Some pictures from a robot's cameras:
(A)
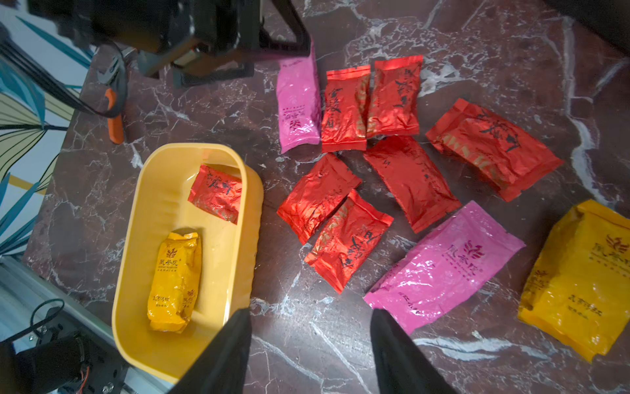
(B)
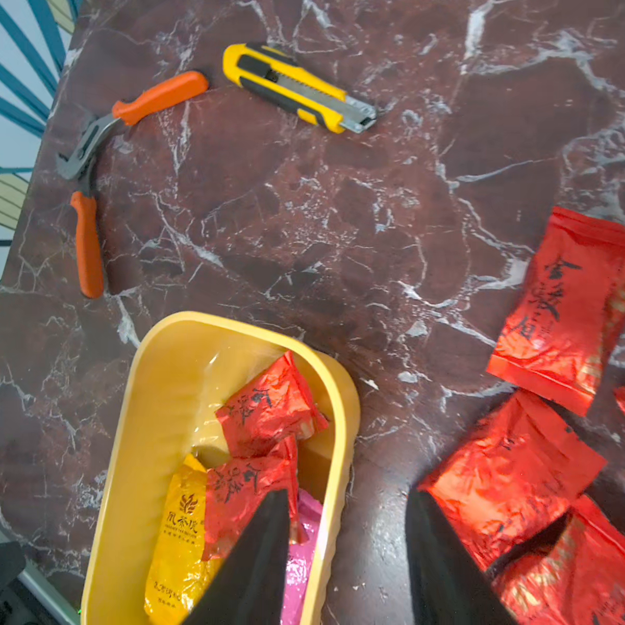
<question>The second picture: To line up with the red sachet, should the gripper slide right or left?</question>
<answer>right</answer>
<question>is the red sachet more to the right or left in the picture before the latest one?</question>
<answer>right</answer>
